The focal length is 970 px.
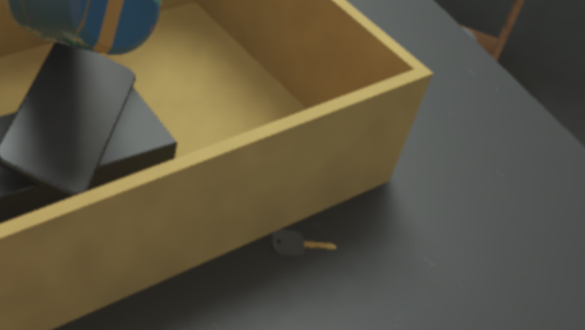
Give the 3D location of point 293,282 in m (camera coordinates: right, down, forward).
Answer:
(0.000, 0.091, 0.754)

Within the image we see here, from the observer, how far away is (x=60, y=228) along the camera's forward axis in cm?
60.3

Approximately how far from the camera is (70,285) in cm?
65.2

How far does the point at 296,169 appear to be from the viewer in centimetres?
74.5

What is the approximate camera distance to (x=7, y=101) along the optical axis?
829mm

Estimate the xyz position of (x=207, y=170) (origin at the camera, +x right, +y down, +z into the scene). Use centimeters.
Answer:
(-5.9, 0.4, 66.8)

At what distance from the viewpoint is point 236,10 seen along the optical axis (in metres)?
0.94

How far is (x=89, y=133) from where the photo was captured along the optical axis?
2.426 feet

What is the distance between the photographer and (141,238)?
2.199ft

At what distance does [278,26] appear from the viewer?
2.947ft

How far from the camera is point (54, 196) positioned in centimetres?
72.2
